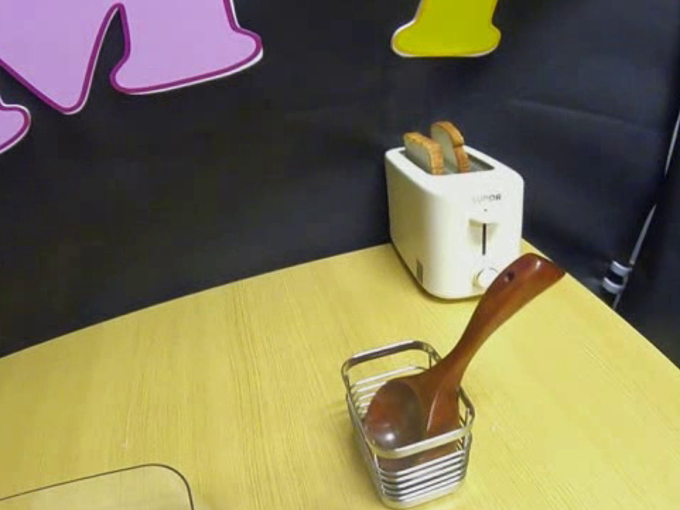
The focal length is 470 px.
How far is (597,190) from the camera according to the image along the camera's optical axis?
0.683m

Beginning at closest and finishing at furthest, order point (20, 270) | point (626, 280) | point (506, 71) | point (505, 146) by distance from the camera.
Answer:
point (20, 270)
point (506, 71)
point (505, 146)
point (626, 280)

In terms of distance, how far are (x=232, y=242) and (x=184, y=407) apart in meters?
0.272

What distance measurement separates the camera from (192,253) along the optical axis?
0.617m

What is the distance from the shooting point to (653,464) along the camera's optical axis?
0.974 ft

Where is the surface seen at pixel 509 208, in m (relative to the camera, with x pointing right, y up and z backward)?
(0.192, 0.068, -0.500)

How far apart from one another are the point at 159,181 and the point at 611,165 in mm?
678

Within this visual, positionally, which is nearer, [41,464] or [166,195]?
[41,464]

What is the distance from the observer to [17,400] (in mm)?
497

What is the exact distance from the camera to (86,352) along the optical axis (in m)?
0.571

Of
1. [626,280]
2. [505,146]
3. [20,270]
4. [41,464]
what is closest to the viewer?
[41,464]

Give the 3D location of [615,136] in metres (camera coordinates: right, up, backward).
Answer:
(0.433, 0.250, -0.629)

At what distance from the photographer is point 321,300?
600 millimetres

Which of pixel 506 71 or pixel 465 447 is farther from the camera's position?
pixel 506 71

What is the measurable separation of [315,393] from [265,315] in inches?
6.74

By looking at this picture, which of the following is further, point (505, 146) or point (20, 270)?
point (505, 146)

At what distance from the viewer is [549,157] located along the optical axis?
2.173 feet

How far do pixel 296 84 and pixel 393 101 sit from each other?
0.137 m

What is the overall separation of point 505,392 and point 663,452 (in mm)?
178

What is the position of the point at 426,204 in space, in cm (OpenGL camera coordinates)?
(9.5, 6.8, -50.8)

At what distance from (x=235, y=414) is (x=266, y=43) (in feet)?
1.493

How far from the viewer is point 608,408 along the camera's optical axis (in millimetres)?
367

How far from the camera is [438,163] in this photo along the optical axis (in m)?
0.541
